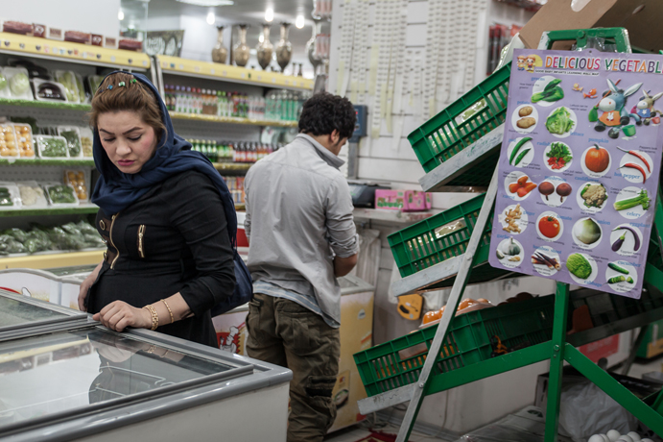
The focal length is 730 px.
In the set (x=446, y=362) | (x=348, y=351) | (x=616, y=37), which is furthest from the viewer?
(x=348, y=351)

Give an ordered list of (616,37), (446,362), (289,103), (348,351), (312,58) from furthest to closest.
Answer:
(289,103)
(312,58)
(348,351)
(446,362)
(616,37)

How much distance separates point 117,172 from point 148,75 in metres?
4.09

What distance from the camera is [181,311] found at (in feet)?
6.33

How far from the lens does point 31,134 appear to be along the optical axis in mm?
5417

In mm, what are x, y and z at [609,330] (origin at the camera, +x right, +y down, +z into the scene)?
(1096, 428, 2915)

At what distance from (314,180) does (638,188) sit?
53.0 inches

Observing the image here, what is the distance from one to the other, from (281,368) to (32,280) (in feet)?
8.17

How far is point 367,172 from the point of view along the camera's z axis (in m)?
4.77

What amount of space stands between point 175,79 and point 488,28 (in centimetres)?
364

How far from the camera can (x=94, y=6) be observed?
7.77 meters

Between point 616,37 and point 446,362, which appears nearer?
point 616,37

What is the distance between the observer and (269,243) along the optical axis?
3.15 metres

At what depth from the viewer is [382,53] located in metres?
4.60

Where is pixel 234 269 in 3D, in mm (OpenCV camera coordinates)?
(-288, 143, 2150)

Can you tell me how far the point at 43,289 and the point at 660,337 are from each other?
5398mm

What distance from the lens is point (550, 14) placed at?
2.57m

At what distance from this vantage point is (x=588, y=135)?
2.26 meters

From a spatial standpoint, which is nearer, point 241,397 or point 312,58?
point 241,397

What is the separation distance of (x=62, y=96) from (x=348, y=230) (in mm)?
3330

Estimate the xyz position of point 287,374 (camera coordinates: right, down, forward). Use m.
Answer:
(-0.09, 0.31, 1.49)

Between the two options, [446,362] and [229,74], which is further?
[229,74]

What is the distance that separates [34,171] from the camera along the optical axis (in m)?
5.70
